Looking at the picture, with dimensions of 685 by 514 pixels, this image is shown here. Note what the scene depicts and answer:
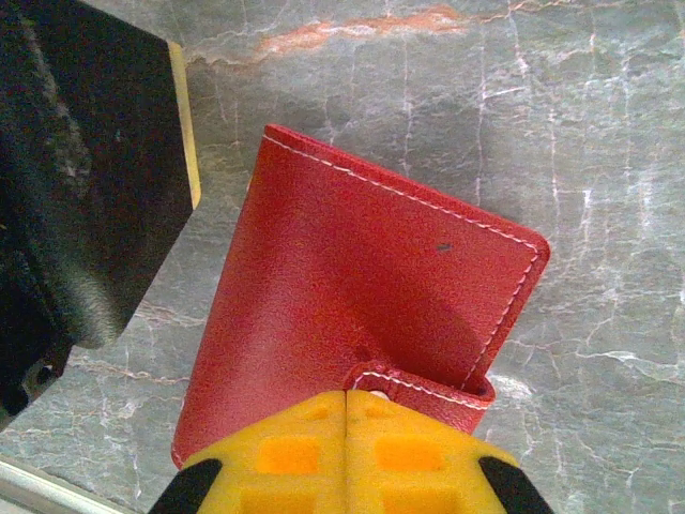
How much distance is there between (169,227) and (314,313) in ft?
0.122

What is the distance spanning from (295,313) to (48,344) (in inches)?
1.93

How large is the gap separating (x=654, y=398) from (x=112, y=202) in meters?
0.140

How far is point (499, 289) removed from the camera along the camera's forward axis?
9.1 centimetres

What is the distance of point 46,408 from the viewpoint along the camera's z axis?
0.159 meters

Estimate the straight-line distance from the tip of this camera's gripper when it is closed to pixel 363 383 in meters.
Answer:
0.007

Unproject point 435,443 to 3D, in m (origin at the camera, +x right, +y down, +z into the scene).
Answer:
(0.015, 0.032, 0.069)

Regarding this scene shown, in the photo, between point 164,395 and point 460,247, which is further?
point 164,395

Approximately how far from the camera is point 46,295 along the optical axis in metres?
0.069

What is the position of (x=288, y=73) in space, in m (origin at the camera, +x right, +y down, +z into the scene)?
(-0.016, -0.048, 0.112)

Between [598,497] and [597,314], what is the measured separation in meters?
0.059

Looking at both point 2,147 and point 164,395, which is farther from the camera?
point 164,395

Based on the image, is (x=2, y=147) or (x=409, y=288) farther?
(x=409, y=288)

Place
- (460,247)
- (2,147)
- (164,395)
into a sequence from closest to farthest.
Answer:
(2,147), (460,247), (164,395)

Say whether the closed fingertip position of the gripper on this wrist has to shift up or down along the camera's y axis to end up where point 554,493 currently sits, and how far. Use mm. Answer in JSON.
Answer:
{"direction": "down", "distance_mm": 38}

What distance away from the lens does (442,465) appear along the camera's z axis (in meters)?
0.064

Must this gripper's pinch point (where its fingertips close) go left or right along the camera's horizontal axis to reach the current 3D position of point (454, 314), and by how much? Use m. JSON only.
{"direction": "right", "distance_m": 0.024}

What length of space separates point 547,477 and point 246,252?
0.111 meters

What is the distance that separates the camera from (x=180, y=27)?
11.4cm

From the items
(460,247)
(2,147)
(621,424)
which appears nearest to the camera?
(2,147)

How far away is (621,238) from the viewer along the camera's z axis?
106 mm

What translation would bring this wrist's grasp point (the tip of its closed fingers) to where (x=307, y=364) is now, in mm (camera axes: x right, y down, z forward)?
(-10, -8, 10)

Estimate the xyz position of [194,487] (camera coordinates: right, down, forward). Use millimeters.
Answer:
(-21, 32, 57)

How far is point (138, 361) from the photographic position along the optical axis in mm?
145

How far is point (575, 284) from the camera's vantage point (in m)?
0.110

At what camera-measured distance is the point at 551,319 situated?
11.4 centimetres
